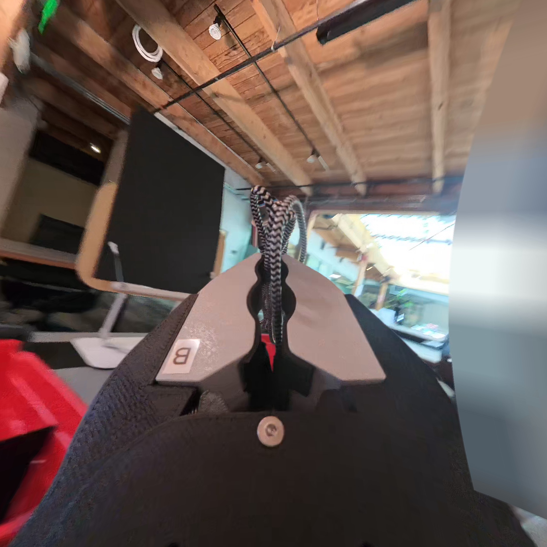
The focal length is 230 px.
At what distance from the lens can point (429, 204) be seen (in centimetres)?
404.2

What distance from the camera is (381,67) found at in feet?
7.946

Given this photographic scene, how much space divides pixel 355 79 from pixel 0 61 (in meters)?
3.158

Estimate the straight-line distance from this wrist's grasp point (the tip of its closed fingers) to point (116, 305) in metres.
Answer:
0.531

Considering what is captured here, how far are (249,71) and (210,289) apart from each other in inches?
150.51

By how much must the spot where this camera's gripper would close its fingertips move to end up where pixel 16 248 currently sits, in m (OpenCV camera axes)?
(-1.484, -0.133, 1.182)

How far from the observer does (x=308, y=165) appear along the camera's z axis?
4669 mm

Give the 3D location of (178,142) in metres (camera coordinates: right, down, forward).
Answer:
(-0.265, -0.367, 0.641)

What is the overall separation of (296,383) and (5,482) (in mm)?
269

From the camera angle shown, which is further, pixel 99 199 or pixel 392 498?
pixel 99 199

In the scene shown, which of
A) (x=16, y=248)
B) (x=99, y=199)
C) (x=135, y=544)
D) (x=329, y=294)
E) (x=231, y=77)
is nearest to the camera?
(x=135, y=544)

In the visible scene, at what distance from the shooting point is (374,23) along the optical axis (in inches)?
81.37

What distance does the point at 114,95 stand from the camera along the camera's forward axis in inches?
163.14

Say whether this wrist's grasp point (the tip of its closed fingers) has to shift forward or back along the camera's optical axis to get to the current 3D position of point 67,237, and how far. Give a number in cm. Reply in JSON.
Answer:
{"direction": "forward", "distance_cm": 183.6}

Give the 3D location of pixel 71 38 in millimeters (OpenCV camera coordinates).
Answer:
(-2461, -2868, 2799)

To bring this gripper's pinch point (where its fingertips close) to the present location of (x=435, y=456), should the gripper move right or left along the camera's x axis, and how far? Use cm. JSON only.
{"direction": "right", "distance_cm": 3.5}

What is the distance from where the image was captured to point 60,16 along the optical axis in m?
2.680

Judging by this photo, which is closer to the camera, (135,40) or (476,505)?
(476,505)

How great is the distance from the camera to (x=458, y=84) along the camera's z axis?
2370 millimetres

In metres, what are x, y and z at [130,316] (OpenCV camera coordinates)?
(-2.003, 0.600, 3.211)

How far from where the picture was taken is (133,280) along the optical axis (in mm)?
505

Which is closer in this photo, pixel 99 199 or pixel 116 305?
pixel 99 199

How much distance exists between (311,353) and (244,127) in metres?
4.179

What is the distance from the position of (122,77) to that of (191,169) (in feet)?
13.333

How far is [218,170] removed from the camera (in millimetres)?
747

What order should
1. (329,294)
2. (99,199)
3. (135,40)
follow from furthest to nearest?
(135,40)
(99,199)
(329,294)

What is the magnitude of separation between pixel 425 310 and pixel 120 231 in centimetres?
585.2
